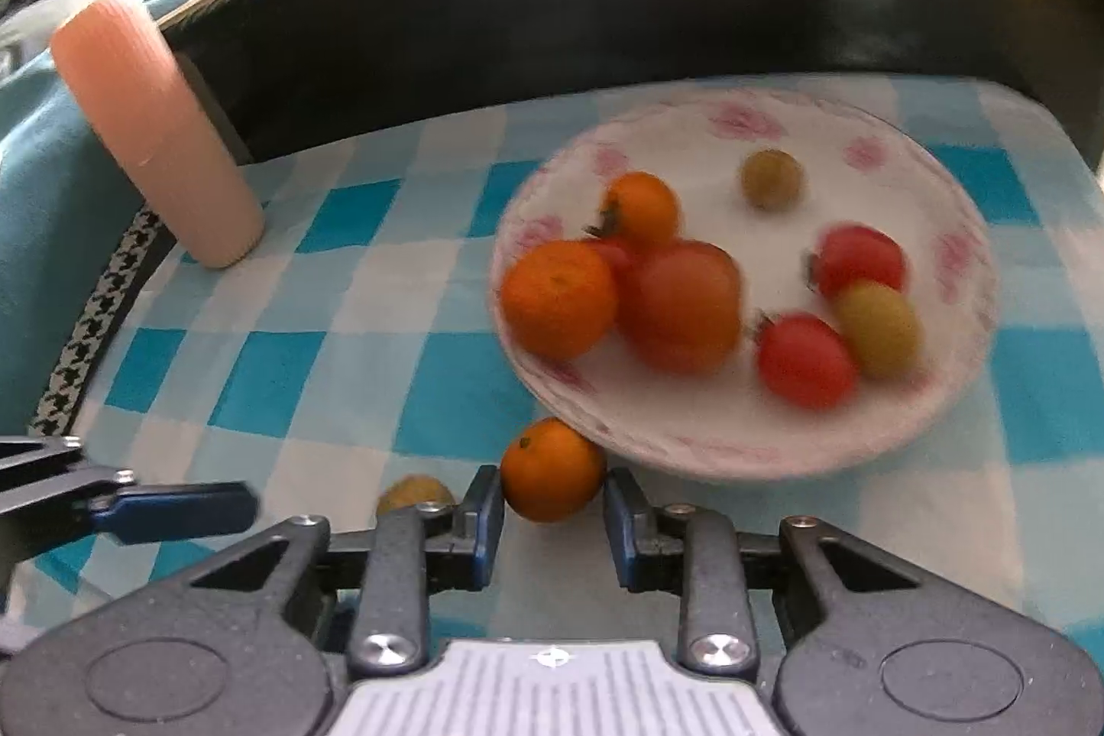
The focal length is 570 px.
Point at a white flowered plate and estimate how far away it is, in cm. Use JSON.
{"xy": [931, 407], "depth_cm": 12.9}
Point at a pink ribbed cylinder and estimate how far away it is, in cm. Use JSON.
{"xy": [160, 124], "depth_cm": 23.3}
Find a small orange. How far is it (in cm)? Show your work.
Location: (553, 468)
Opposite edges: (520, 516), (578, 433)
Apparent span = sqrt((578 - 520)^2 + (516 - 433)^2) = 101 px
Real span: about 2.6 cm
Distance from the camera = focal length * real span / apparent span = 570 * 2.6 / 101 = 14.7 cm
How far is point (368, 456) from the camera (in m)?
0.210
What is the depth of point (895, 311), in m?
0.148
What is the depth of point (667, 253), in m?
0.171
